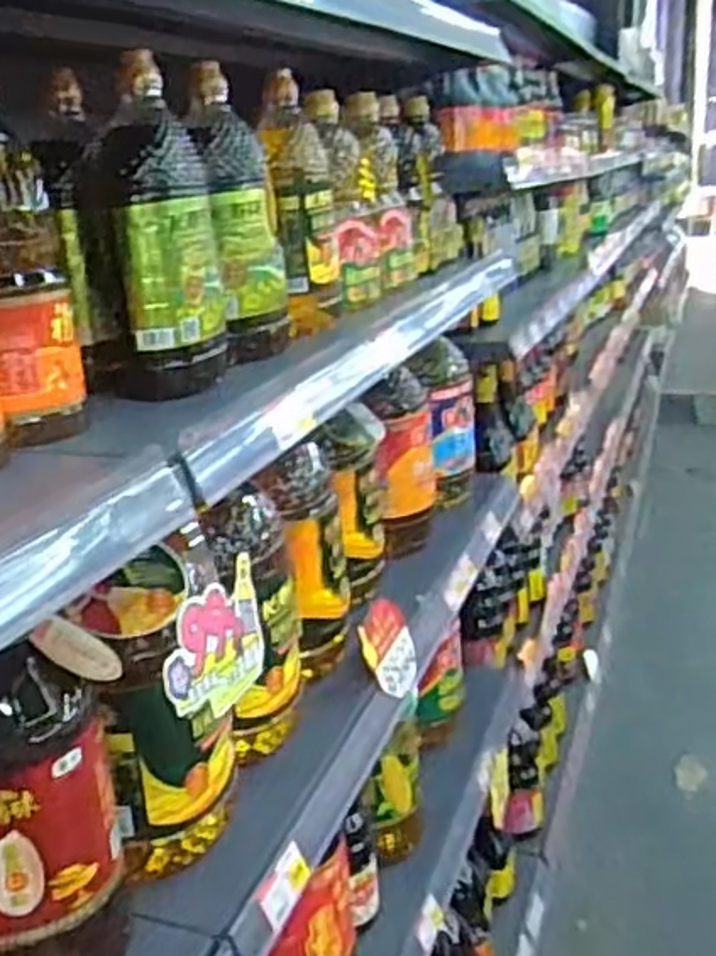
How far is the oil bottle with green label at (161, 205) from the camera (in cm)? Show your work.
Edges: (133, 50), (183, 396)
Actual size ≈ 30.2 cm
Apparent size = √((183 - 133)² + (396 - 50)²) = 350 px
Focal length ≈ 990 px
Distance from the camera = focal length · actual size / apparent size = 990 · 30.2 / 350 = 85.4 cm
